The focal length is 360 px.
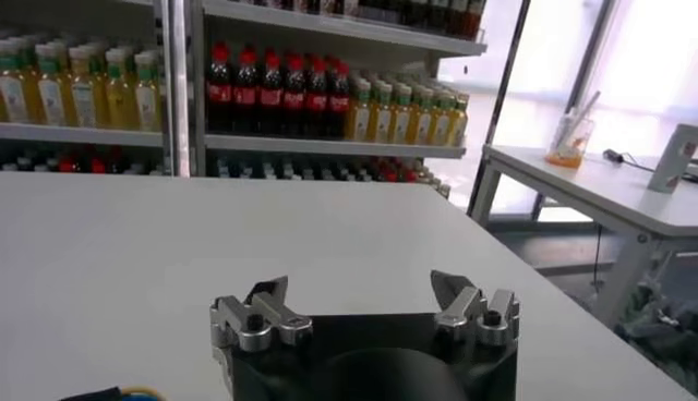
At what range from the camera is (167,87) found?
0.871 meters

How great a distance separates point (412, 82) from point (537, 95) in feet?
3.795

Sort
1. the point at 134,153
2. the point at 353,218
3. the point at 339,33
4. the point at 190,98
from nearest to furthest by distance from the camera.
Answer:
the point at 353,218
the point at 190,98
the point at 339,33
the point at 134,153

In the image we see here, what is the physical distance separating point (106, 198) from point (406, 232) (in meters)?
0.405

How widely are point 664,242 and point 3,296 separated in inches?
39.16

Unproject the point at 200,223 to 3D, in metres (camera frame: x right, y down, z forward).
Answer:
(-0.191, 0.024, 0.449)

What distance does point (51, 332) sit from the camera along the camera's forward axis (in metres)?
0.273

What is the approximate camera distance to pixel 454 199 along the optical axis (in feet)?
6.800

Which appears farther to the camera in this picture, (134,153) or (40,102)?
(134,153)

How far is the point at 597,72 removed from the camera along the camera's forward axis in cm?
209.9

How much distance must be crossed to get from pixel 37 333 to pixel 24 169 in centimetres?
106.3

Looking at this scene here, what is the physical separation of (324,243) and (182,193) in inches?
9.12

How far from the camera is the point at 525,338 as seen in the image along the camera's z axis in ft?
1.124

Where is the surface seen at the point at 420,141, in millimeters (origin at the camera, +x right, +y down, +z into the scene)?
(235, -223, 1265)

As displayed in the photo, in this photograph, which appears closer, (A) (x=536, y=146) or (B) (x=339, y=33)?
(B) (x=339, y=33)

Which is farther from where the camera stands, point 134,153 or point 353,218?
point 134,153

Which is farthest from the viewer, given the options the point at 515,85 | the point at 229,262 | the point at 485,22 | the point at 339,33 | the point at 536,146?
the point at 536,146

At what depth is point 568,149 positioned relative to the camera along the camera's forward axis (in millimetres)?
1033

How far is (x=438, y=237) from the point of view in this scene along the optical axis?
0.512 metres

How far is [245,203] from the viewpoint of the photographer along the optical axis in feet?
1.713

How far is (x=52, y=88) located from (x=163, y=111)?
289 millimetres

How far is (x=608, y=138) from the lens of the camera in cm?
233.5

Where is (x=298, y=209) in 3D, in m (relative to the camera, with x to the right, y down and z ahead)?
(-0.080, 0.007, 0.528)
